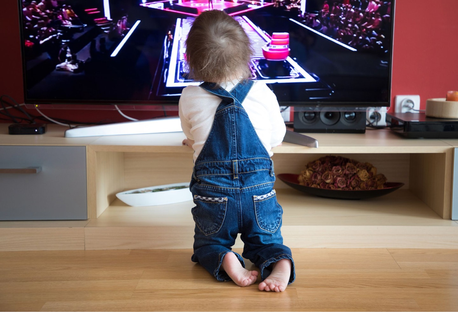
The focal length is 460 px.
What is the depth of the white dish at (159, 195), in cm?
184.0
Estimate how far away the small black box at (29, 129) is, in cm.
177.5
